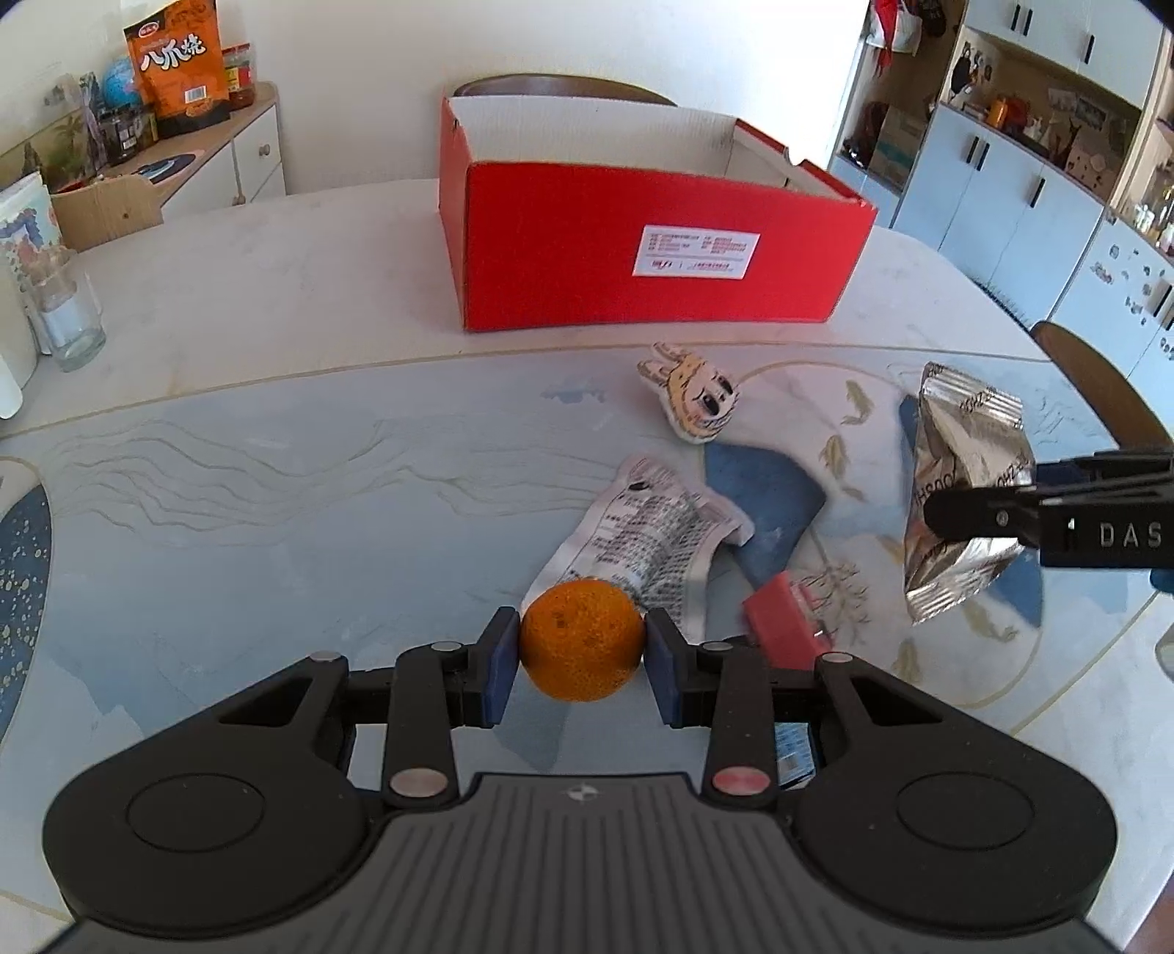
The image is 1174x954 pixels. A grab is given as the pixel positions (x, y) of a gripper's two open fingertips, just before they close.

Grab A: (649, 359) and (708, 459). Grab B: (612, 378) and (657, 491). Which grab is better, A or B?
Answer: A

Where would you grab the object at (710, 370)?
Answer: [[614, 410], [751, 398]]

